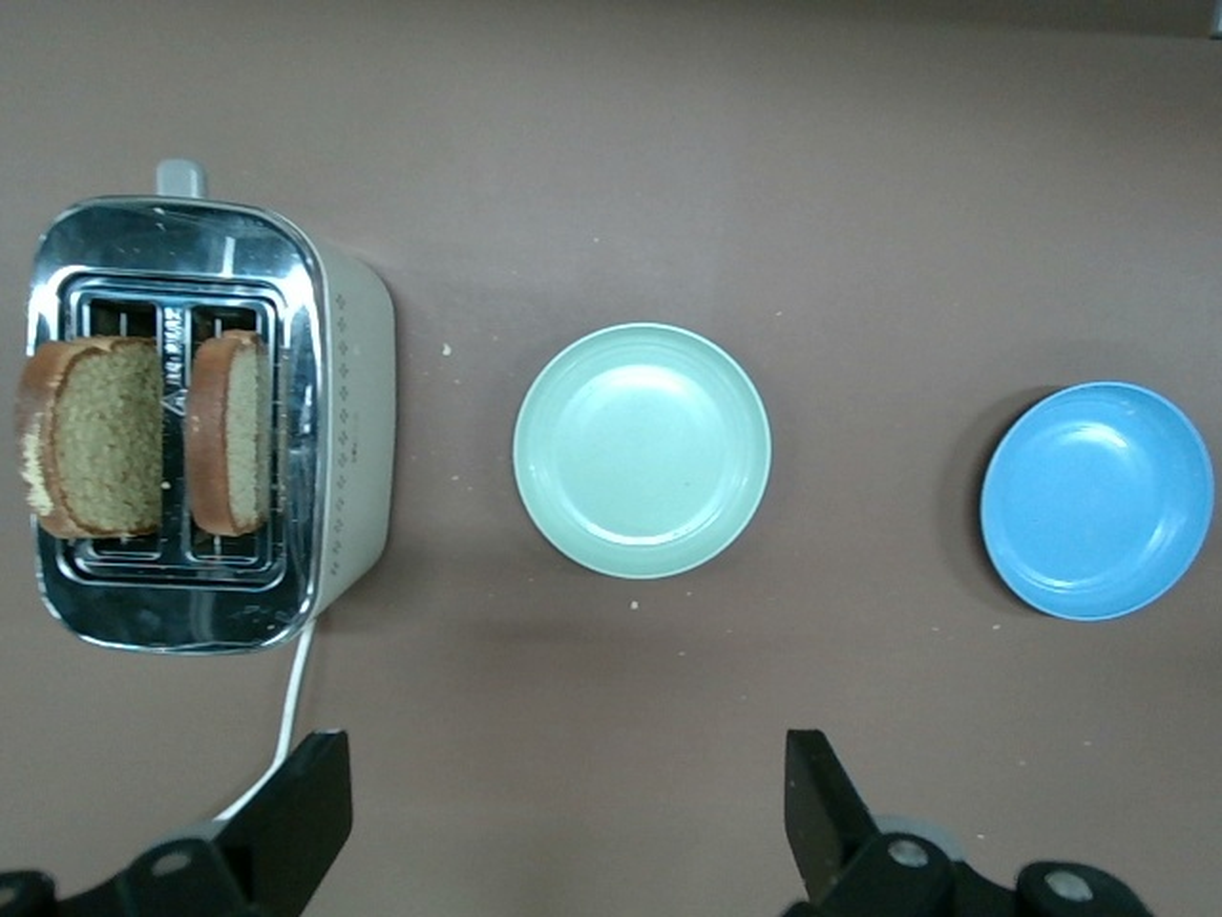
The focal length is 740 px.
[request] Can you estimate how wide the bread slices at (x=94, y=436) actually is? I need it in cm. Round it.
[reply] 7 cm
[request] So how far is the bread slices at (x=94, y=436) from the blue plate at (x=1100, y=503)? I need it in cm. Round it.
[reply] 71 cm
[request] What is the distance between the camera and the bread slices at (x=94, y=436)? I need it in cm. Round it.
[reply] 37 cm
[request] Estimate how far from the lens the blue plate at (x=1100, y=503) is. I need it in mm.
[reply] 611 mm
